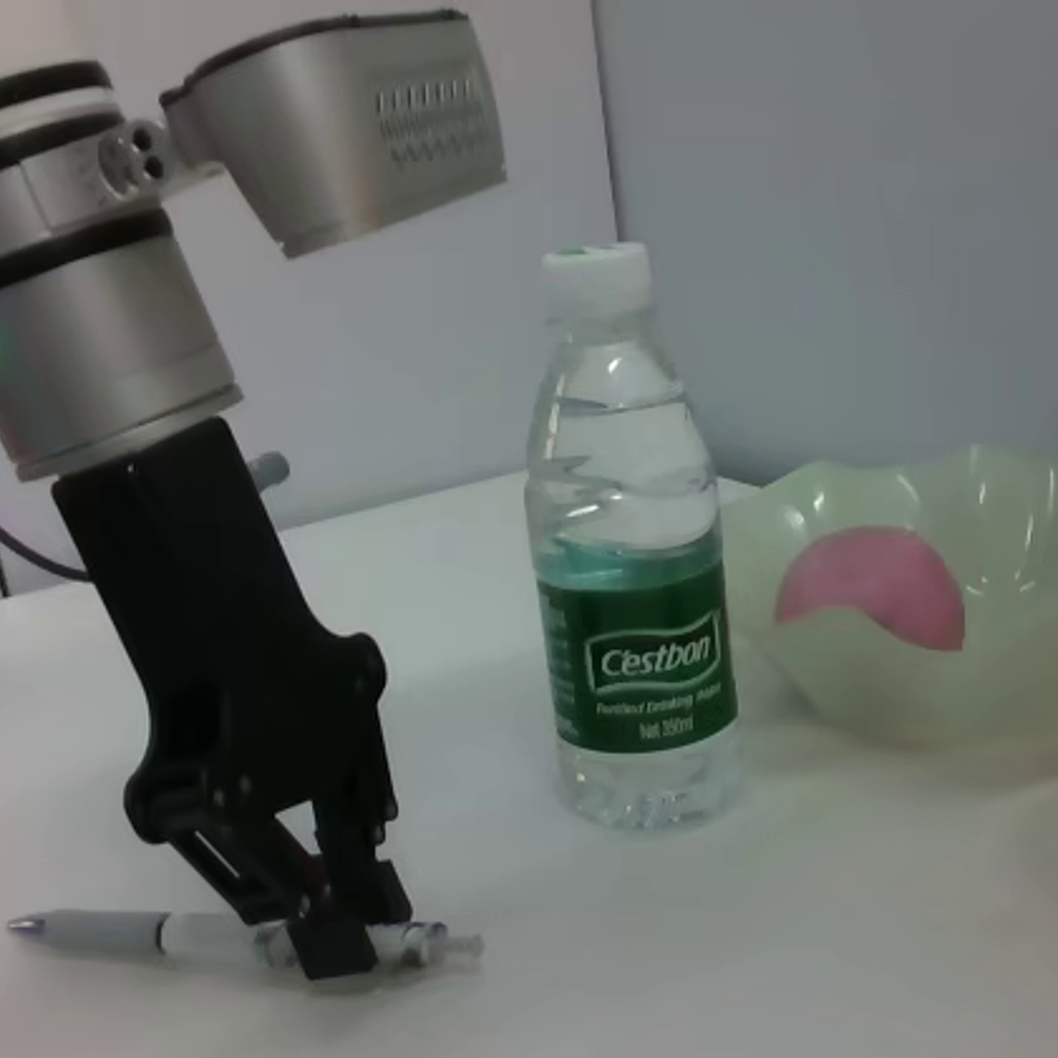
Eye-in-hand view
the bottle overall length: 17.9 centimetres
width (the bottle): 5.9 centimetres
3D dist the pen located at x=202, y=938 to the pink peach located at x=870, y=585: 24.8 centimetres
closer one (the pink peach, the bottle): The bottle
